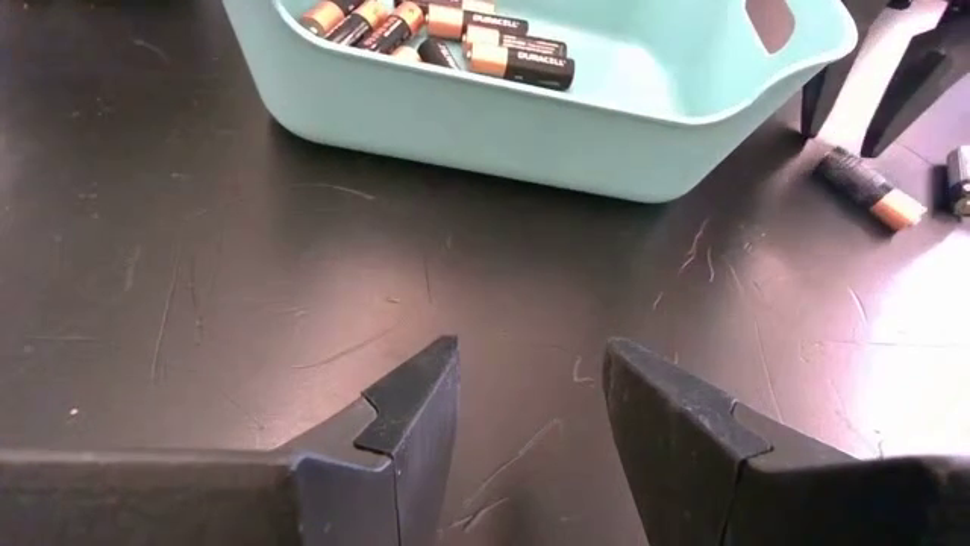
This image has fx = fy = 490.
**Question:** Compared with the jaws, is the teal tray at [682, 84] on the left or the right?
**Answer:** I'd say right.

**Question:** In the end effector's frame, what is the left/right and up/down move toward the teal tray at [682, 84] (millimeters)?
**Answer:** Go 91mm to the right and 64mm up.

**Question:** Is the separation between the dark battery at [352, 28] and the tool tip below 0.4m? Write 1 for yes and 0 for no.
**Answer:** 1

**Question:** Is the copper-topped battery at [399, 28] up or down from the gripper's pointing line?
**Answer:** Move up.

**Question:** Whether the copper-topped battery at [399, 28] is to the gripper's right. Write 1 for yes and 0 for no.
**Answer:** 0

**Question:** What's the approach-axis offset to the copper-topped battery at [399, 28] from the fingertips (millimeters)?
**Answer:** 173mm.

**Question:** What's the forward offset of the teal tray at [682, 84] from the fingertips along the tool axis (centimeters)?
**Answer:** About 18.1cm.

